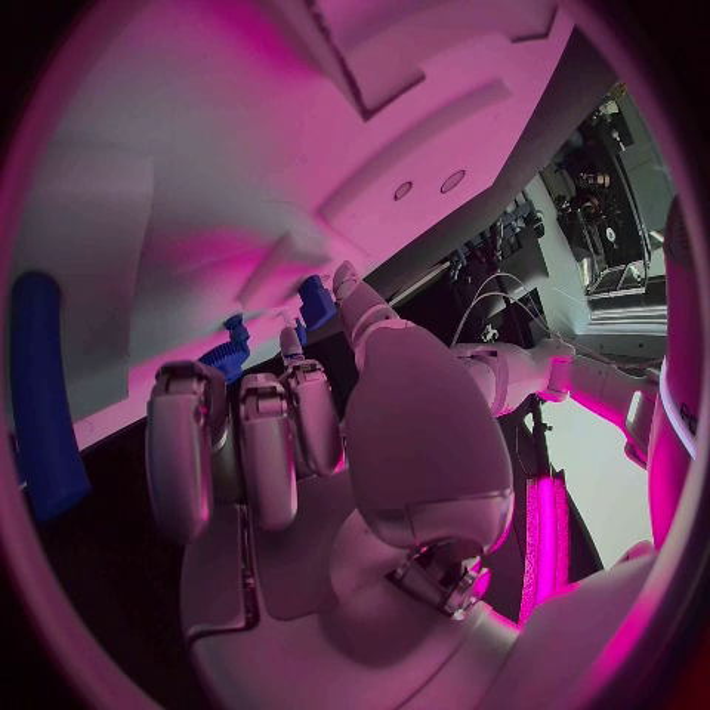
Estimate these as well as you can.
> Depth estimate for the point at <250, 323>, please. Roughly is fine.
About 6 in.
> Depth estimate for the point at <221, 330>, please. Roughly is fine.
About 5 in.
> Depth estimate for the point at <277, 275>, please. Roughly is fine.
About 4 in.
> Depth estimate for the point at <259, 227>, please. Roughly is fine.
About 3 in.
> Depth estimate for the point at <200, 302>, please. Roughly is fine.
About 3 in.
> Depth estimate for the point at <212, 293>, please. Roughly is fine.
About 3 in.
